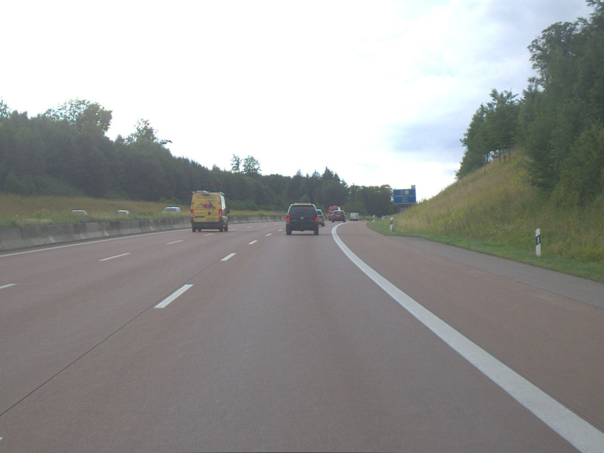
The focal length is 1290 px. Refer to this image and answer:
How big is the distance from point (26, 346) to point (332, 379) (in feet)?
13.6

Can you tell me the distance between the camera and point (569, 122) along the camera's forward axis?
62.0 m

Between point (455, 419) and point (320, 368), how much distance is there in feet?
10.1

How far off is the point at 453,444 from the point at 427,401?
1.92m

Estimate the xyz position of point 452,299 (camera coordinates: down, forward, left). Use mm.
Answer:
(1194, 21320, -2480)

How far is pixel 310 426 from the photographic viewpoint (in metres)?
8.97

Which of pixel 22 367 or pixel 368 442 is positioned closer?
pixel 368 442

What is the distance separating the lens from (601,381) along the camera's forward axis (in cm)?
1143

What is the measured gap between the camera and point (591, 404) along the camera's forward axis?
10164 millimetres

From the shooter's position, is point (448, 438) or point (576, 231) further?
point (576, 231)

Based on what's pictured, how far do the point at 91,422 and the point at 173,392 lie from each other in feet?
5.12

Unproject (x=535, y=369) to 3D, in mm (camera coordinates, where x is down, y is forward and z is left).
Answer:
(1346, 12289, -2214)

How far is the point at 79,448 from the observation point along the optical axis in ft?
26.8

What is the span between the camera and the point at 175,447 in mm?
8152

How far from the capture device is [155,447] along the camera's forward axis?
8.26 metres

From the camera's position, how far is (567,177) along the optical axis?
61.2 meters

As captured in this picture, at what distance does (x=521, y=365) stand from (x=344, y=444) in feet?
15.2

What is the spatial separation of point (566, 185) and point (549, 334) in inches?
1820

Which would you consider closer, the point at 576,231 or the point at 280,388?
the point at 280,388

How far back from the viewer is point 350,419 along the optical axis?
9.38 metres

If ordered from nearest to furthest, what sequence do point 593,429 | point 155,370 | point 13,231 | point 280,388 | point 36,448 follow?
point 36,448
point 593,429
point 280,388
point 155,370
point 13,231

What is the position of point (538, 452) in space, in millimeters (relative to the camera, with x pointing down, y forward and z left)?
(1400, 8118, -1481)

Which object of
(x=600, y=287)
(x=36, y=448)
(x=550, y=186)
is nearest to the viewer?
(x=36, y=448)
